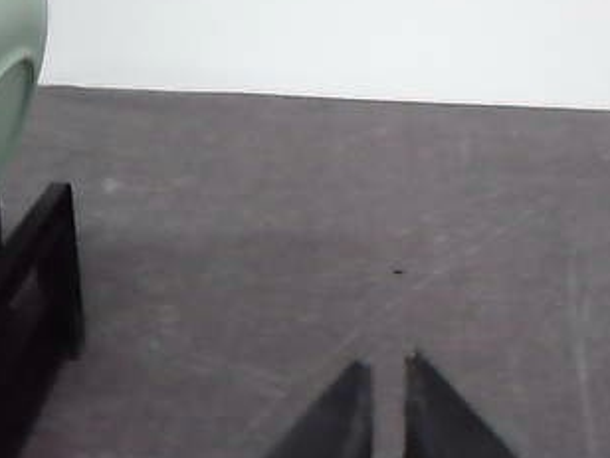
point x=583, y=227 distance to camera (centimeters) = 52.4
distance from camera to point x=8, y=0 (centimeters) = 28.1
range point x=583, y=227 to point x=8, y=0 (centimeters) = 36.0
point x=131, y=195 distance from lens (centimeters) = 54.4
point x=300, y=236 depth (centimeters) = 50.2
